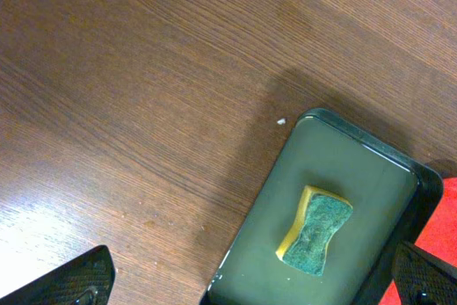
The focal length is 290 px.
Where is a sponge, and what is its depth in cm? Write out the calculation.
Location: (323, 214)
Endpoints: (297, 268), (331, 193)
Apparent size = sqrt((331 - 297)^2 + (268 - 193)^2) = 82 px
Physical size: about 9.5 cm
Distance = focal length * physical size / apparent size = 290 * 9.5 / 82 = 33.6 cm
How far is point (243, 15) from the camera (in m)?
0.323
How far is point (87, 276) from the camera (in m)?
0.080
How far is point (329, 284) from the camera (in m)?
0.362
